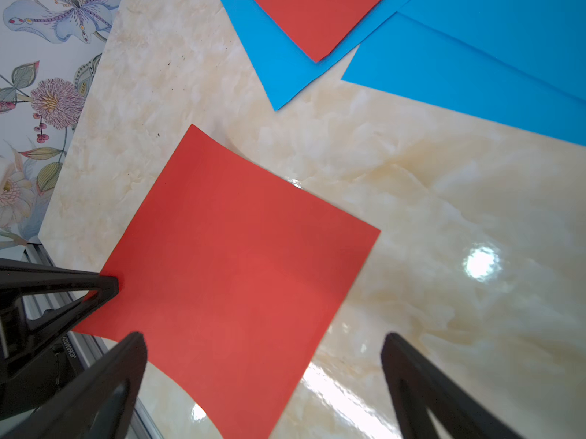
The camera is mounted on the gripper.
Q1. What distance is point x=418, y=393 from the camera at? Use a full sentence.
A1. Seen from the camera, point x=418, y=393 lies at a depth of 8.1 cm.

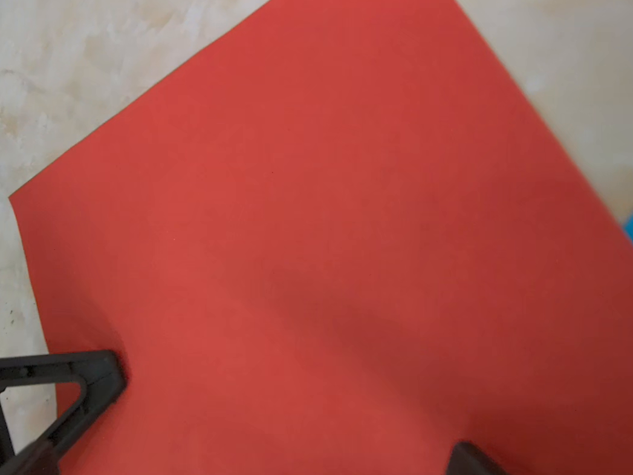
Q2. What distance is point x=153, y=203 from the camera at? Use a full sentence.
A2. Seen from the camera, point x=153, y=203 lies at a depth of 16.7 cm.

